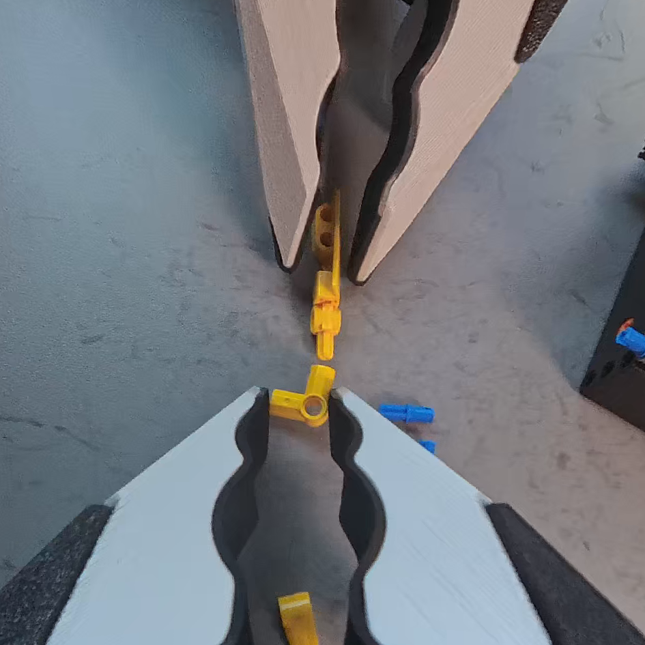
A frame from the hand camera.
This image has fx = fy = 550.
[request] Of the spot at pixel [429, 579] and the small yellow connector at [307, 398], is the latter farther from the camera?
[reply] Yes.
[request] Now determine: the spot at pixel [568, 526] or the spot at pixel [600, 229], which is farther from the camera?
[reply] The spot at pixel [600, 229].
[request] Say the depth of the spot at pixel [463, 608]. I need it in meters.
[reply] 0.069 metres.
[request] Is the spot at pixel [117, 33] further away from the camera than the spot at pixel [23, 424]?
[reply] Yes.
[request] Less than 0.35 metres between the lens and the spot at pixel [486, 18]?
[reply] Yes.
